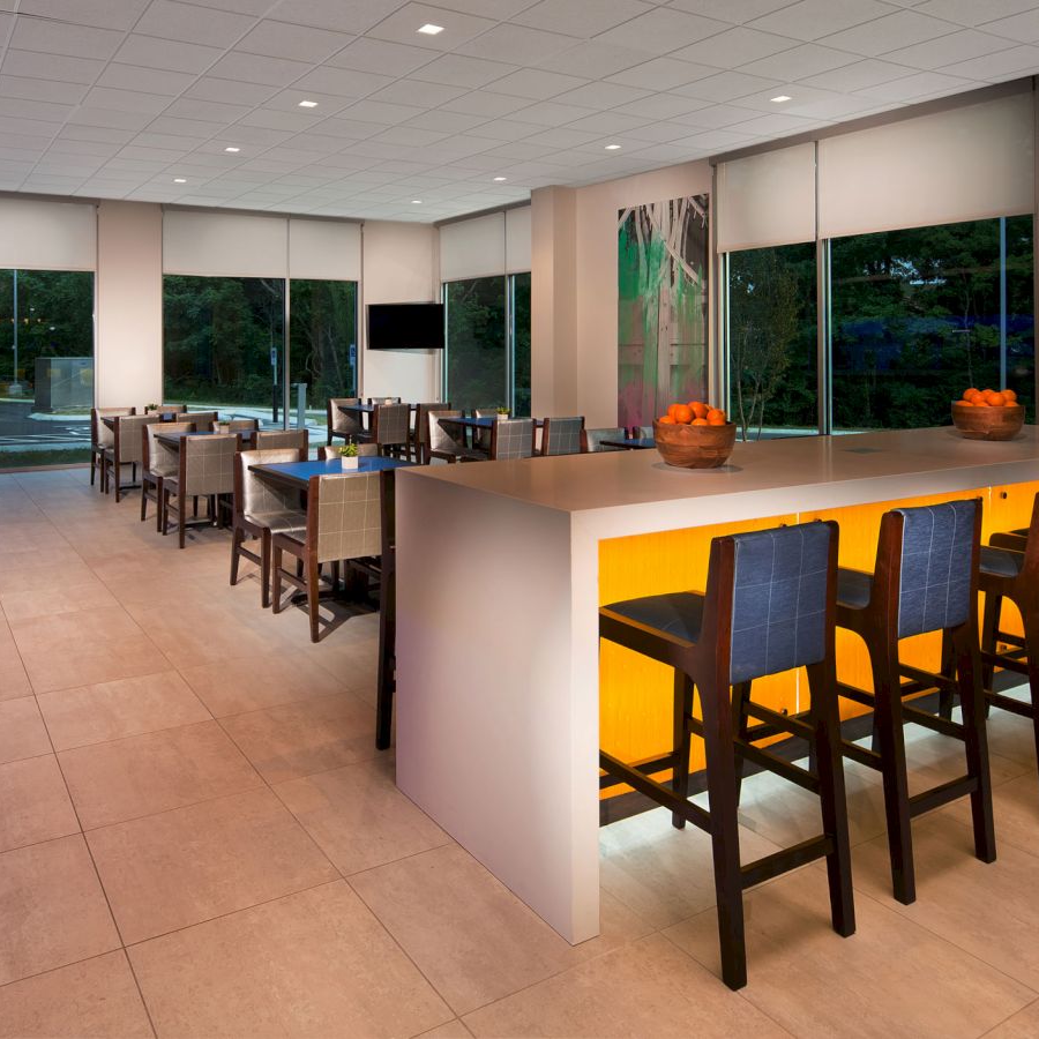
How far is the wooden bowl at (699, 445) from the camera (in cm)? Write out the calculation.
Edge pixels: (654, 440), (735, 443)
Real size: about 26.7 cm
Size in the image = sqrt((735 - 654)^2 + (443 - 440)^2) = 81 px
Focal length: about 940 px
Depth = focal length * real size / size in the image = 940 * 26.7 / 81 = 309.9 cm
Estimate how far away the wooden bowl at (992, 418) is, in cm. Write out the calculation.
Edge pixels: (951, 417), (1024, 422)
Real size: about 30.6 cm
Size in the image = sqrt((1024 - 951)^2 + (422 - 417)^2) = 73 px
Depth = focal length * real size / size in the image = 940 * 30.6 / 73 = 394.0 cm
